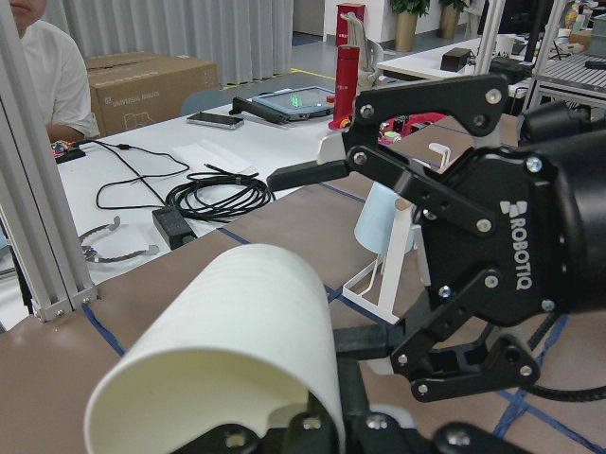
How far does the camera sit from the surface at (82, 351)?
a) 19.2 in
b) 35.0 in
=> a)
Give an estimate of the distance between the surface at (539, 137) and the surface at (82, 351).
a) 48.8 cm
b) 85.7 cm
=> a)
